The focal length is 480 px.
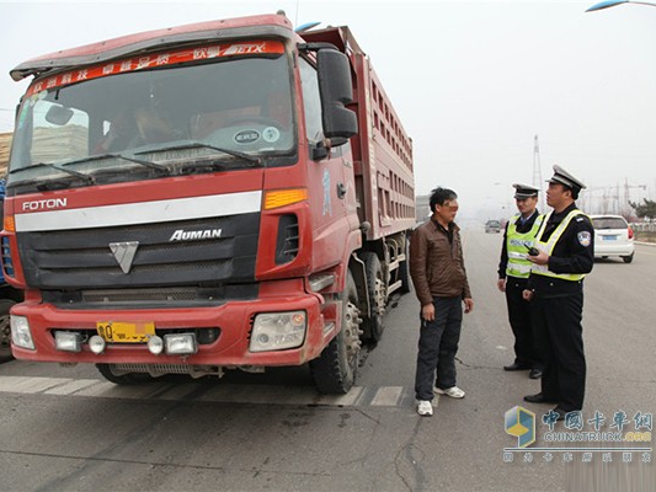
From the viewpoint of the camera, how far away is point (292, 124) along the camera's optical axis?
121 inches

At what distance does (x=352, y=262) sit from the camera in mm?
4469

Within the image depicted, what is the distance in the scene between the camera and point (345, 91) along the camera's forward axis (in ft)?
10.6

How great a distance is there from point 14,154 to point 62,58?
31.0 inches

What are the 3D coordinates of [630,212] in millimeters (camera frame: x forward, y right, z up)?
(49634, 31557, 3528)

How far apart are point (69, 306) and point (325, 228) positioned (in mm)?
1833

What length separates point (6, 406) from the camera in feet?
14.0

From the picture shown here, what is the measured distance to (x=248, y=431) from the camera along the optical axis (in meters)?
3.53

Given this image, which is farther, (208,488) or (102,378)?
(102,378)

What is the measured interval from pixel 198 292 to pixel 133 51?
67.5 inches

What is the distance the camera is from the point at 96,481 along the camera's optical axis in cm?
294

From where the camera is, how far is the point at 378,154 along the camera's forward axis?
5.52 metres

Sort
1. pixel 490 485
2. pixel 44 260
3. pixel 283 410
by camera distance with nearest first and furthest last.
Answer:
pixel 490 485 → pixel 44 260 → pixel 283 410

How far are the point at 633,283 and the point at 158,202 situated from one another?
404 inches

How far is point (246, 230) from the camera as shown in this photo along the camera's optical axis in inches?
113

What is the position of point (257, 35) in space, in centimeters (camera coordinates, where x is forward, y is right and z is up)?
(309, -46, 137)

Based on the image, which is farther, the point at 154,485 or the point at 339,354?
the point at 339,354

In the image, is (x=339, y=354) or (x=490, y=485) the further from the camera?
(x=339, y=354)

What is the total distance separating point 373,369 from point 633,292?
666 centimetres

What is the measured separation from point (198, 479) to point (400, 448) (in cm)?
130

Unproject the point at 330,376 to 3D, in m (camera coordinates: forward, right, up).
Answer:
(3.89, 0.02, -1.07)

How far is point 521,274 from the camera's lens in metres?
4.56

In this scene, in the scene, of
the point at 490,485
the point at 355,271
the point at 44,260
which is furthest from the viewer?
the point at 355,271
